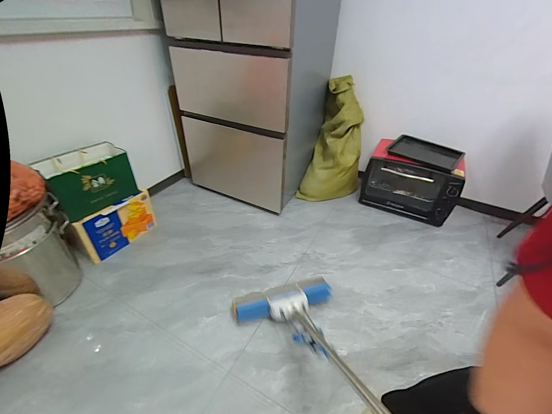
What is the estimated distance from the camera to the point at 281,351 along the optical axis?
90.7cm

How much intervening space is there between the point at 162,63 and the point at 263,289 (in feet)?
3.618

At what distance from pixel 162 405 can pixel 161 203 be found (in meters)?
0.970

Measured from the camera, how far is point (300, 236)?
1343mm

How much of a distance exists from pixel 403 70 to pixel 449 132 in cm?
41.0

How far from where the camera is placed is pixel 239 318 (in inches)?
38.35

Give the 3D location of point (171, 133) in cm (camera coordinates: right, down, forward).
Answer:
(-58.4, -41.4, 150.8)

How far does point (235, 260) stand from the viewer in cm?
120.8

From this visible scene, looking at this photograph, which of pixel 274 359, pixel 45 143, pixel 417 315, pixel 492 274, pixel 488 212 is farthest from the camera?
pixel 488 212

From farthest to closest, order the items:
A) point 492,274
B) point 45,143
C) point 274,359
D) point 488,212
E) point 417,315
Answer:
point 488,212, point 45,143, point 492,274, point 417,315, point 274,359

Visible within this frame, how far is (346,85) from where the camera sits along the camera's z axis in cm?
142.5

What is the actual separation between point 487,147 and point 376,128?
1.826ft

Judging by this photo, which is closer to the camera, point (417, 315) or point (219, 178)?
point (417, 315)

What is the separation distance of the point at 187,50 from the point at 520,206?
6.084ft

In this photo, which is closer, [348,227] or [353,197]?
[348,227]

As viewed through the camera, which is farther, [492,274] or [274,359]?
[492,274]

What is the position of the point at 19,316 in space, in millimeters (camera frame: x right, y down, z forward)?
(-769, 330, 807)

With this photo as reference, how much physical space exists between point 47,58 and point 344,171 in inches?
57.55

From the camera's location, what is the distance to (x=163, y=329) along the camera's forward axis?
950 mm

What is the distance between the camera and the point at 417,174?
131.9cm

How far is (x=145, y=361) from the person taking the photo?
864 mm

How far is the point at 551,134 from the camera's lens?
1.318m

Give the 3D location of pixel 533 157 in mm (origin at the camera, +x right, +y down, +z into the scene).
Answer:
(1316, -253, 1373)
